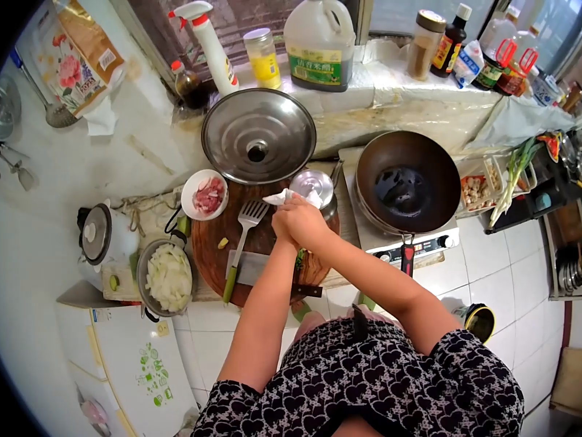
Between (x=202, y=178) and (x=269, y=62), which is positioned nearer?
(x=269, y=62)

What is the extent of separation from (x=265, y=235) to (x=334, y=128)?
0.379 m

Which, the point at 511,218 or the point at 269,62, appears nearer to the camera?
the point at 269,62

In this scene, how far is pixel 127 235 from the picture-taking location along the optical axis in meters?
0.724

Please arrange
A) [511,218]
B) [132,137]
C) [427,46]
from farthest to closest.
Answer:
[511,218] > [132,137] > [427,46]

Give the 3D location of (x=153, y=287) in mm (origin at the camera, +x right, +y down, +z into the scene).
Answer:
(-509, 249, 681)

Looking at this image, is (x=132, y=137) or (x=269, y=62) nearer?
(x=269, y=62)

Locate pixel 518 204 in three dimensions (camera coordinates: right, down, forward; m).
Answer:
(1.360, -0.079, 0.820)

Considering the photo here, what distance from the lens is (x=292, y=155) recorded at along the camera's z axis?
0.590m

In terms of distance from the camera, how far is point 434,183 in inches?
22.21

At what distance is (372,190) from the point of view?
646mm

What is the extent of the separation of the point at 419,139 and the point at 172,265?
0.911 meters

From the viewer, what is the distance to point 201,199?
640 millimetres

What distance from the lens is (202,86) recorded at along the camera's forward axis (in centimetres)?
47.7

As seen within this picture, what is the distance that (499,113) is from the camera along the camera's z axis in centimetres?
46.7

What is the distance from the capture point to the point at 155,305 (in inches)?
26.60

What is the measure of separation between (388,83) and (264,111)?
33.7 centimetres

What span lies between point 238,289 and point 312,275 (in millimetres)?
219

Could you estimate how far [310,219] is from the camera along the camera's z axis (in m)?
0.399

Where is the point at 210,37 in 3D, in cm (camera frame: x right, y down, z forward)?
(-17.4, -36.1, 32.1)

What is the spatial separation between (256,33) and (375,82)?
0.301 m

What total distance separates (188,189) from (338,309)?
104.3 centimetres

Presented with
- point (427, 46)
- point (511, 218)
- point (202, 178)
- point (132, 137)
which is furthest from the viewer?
point (511, 218)
